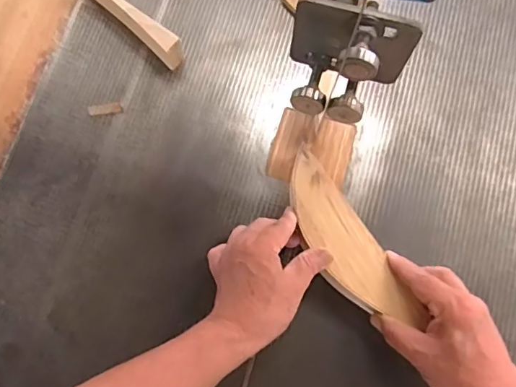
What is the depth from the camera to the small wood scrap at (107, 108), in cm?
56.6
